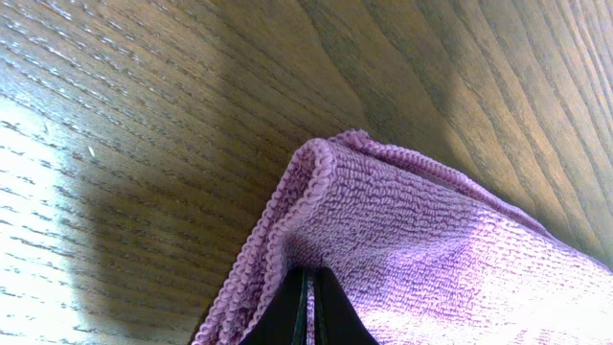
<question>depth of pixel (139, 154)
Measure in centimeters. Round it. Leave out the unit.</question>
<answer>7</answer>
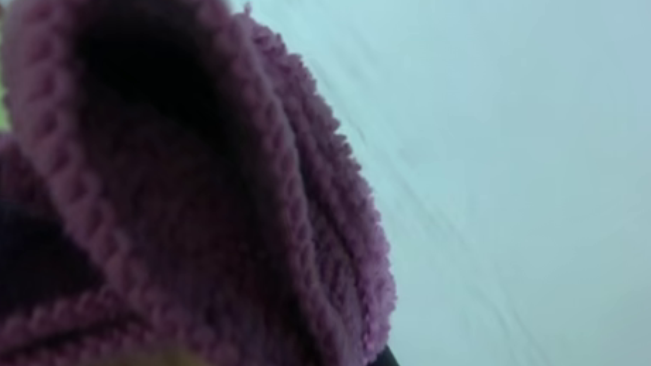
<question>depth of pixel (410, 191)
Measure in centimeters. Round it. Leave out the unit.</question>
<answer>38</answer>
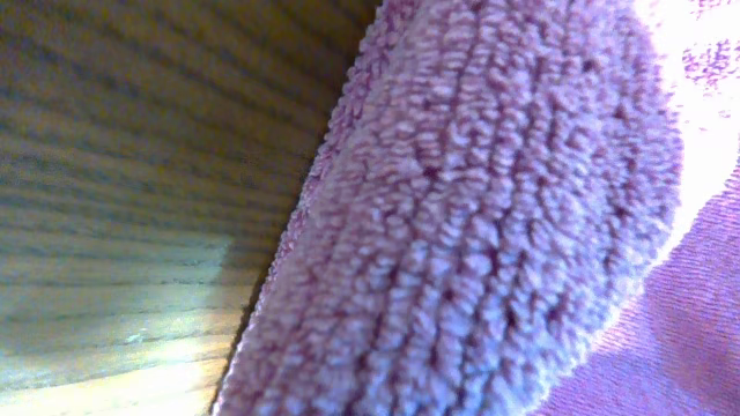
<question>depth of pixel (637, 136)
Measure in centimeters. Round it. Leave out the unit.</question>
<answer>5</answer>
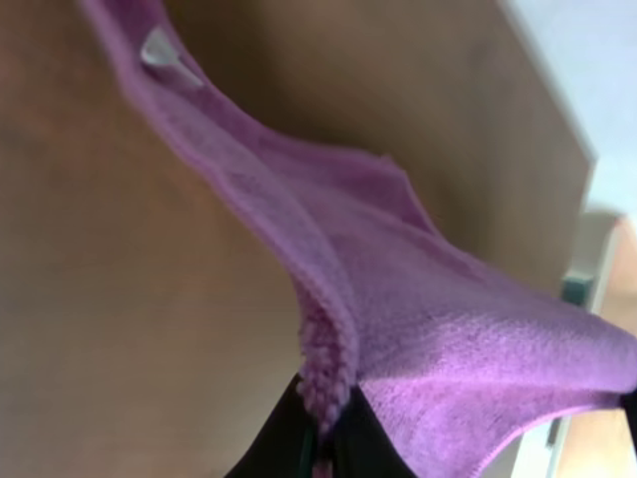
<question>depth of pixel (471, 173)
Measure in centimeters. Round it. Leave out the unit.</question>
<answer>52</answer>
